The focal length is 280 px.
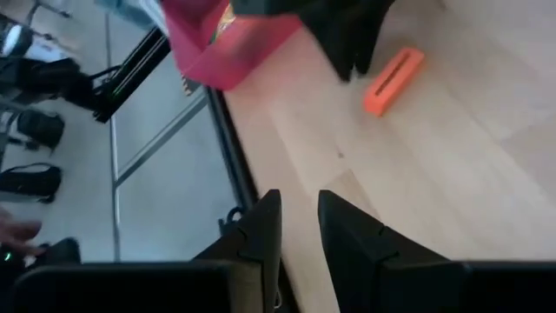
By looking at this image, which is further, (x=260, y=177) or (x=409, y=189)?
(x=260, y=177)

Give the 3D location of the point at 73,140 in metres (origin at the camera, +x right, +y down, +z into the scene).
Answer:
(-2.193, -0.155, 3.010)

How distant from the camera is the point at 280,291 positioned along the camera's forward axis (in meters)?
0.237

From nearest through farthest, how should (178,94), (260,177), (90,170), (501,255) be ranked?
1. (501,255)
2. (260,177)
3. (178,94)
4. (90,170)

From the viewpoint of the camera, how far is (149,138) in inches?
83.06

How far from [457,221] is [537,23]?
147mm

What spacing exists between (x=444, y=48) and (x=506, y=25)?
4.0cm

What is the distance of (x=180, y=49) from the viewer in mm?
350

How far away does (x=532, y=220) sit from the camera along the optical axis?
0.545 feet

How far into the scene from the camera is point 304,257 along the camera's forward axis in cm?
24.2

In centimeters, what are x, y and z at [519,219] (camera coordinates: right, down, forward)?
(14.7, 3.9, 16.9)

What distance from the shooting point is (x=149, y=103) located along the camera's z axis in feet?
7.451

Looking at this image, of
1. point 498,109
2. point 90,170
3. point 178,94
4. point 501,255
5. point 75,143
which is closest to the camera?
point 501,255

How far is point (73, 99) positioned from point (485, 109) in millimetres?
615

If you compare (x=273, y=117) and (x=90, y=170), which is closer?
(x=273, y=117)

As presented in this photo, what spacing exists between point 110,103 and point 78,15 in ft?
15.479

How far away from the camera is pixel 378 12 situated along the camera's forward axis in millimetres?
226

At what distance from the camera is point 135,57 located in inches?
20.28

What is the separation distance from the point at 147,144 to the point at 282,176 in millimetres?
2069

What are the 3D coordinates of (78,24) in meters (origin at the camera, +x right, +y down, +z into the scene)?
(-2.760, -1.807, 3.884)

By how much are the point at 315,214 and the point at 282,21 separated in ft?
0.702

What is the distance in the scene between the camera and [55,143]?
320.4 centimetres

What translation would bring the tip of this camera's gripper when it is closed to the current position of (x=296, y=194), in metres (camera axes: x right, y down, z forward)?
(0.008, 0.018, 0.155)

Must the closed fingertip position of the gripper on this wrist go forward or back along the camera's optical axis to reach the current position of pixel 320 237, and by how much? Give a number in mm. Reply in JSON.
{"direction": "forward", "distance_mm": 130}

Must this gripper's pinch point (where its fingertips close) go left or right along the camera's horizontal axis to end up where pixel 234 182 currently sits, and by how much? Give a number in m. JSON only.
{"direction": "left", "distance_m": 0.056}

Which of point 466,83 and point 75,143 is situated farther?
point 75,143

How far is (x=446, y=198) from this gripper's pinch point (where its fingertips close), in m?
0.137
